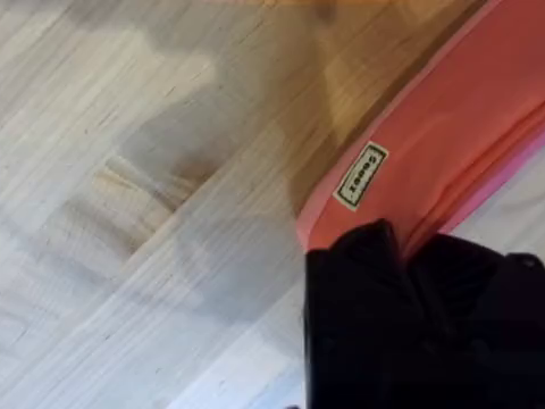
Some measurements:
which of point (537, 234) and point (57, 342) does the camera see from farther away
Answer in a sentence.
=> Point (537, 234) lies farther out.
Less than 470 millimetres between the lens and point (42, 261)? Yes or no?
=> Yes.
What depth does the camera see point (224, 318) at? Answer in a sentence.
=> It's about 275 millimetres away.
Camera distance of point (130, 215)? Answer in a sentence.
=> Its depth is about 242 millimetres.
